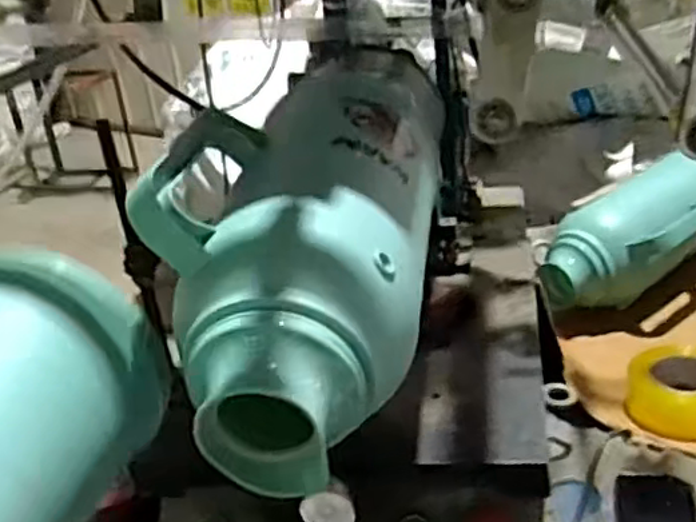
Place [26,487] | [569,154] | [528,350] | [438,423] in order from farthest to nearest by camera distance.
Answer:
[569,154] → [528,350] → [438,423] → [26,487]

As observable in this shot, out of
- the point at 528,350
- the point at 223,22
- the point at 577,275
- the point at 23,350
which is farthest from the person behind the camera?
the point at 223,22

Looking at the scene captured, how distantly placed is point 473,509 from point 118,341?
35.4cm

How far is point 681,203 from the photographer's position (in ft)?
3.445

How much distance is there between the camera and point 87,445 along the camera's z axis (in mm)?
446

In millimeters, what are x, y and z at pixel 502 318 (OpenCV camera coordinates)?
(164, 61, 821)

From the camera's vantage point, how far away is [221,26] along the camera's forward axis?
1.172m

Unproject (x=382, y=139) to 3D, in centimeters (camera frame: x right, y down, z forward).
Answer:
(2.8, -9.1, 61.6)

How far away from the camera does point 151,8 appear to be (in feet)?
2.986

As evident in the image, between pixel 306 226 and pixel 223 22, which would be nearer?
pixel 306 226

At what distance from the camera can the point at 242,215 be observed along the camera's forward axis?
48.2cm

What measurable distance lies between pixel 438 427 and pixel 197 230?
299mm

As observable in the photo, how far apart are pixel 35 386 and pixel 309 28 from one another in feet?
2.723

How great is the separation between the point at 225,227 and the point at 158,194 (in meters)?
0.041

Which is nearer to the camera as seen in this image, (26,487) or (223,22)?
(26,487)

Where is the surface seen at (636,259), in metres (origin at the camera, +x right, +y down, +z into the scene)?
(0.386, -0.002, 1.027)

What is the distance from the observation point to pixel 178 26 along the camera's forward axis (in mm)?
1182

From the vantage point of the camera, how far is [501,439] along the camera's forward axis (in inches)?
25.17

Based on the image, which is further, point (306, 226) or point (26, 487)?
point (306, 226)

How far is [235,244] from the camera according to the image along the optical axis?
46.0 cm

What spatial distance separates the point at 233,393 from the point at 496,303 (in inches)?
19.54

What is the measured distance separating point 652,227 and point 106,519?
75.1 cm

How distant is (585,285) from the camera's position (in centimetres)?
103.5
